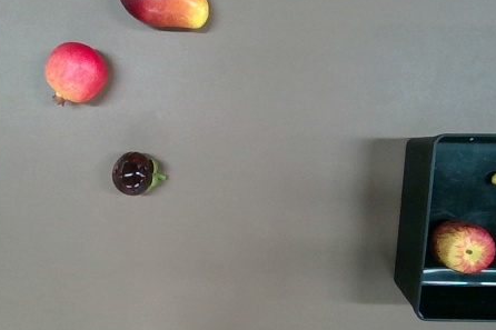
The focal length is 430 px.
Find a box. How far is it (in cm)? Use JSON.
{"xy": [447, 186], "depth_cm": 62.0}
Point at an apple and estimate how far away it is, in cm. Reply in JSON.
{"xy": [462, 245], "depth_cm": 56.8}
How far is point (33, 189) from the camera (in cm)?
65.7
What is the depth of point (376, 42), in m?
0.591
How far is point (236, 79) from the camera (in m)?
0.610
